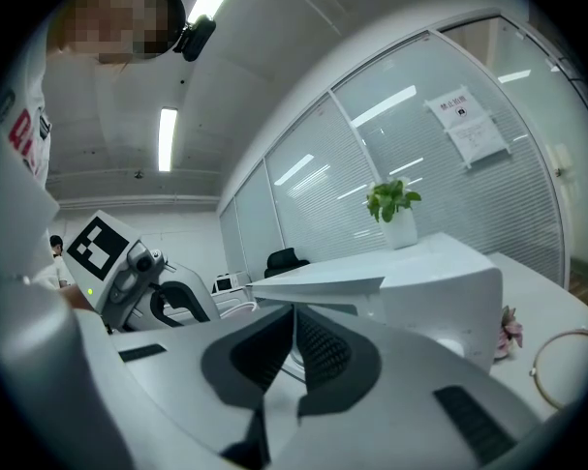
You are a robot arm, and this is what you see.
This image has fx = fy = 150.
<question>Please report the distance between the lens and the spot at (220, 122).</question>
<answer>6.9 feet</answer>
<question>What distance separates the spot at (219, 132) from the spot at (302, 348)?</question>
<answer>11.0 feet</answer>
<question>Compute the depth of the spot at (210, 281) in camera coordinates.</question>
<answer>9.3 feet</answer>
